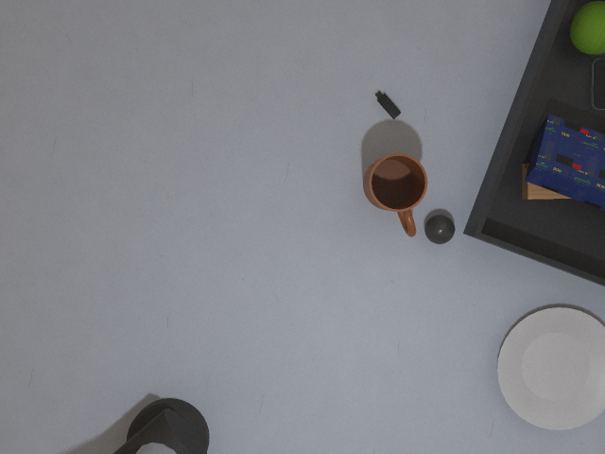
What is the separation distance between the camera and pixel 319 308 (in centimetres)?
118.0

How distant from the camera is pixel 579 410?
117.2 centimetres

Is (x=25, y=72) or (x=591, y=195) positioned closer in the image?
(x=591, y=195)

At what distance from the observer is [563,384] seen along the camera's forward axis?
117.9cm

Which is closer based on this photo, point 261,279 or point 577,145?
point 577,145

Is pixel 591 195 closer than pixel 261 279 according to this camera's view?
Yes

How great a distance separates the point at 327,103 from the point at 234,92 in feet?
0.409

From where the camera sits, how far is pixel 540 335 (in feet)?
3.859

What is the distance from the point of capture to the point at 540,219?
117.3 centimetres

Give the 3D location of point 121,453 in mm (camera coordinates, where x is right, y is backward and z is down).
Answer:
(-222, -1076, 278)

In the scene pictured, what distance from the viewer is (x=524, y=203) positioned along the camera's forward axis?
117.2 cm

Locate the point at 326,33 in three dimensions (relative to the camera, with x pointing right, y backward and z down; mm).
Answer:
(32, -1167, -257)

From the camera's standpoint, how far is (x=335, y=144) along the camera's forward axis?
3.846ft

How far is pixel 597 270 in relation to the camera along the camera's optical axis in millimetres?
1175

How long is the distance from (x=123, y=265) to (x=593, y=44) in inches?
26.57

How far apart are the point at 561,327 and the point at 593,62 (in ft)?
1.161

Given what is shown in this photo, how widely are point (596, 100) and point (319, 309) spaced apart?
0.459 meters
